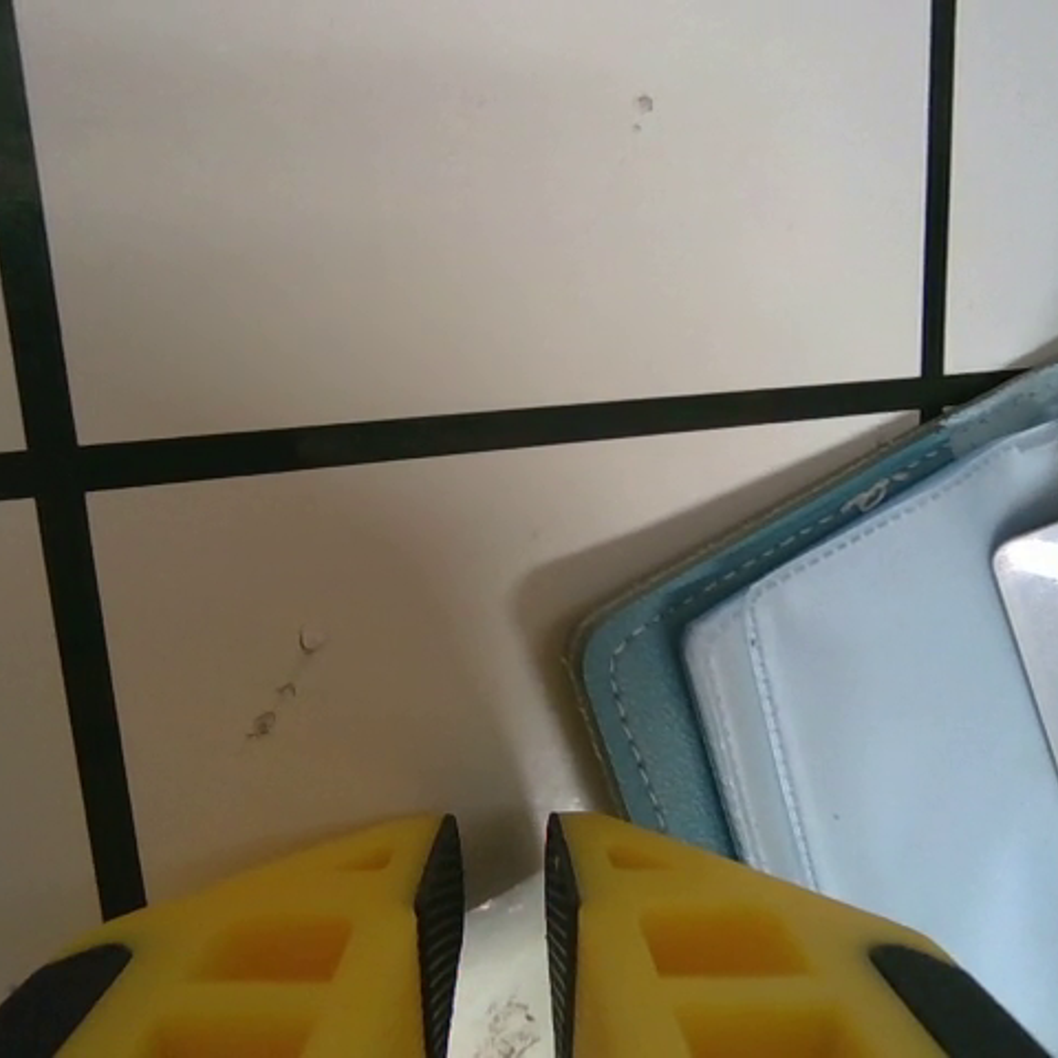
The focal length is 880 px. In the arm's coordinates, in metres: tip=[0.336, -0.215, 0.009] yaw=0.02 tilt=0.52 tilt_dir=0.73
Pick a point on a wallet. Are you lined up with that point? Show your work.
Wallet: at (807, 699)
Spot straight below the gripper: (496, 846)
Offset right in the image ≈ 0.036 m
Offset up in the image ≈ 0.014 m
Image right, in the arm's axes = (cos(yaw), sin(yaw)) = (cos(0.02), sin(0.02)) = (1.000, 0.020)
Image up, in the arm's axes = (-sin(yaw), cos(yaw)) = (-0.020, 1.000)
Move = offset right × image right + offset up × image up = 0.036 × (1.000, 0.020) + 0.014 × (-0.020, 1.000) = (0.036, 0.015) m
Target = tip + move = (0.336, -0.215) + (0.036, 0.015) = (0.372, -0.200) m
Distance to move = √(0.036² + 0.015²) = 0.039 m
Lined up (within 0.02 m)? 0.039 ≥ 0.02, so no
